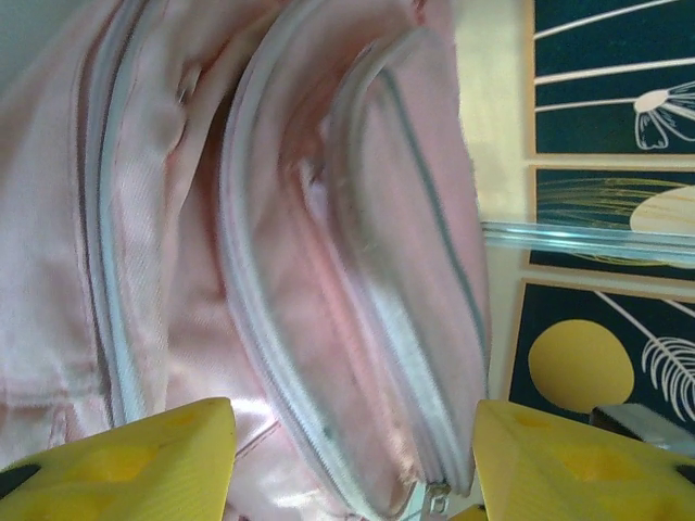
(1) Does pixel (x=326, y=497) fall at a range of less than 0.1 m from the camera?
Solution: No.
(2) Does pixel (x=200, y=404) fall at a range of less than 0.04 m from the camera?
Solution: No.
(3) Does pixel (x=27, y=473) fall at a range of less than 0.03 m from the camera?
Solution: No.
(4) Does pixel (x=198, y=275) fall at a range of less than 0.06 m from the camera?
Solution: No.
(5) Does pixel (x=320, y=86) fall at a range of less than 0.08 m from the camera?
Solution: No.
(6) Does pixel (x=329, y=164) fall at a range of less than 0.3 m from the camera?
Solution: Yes.
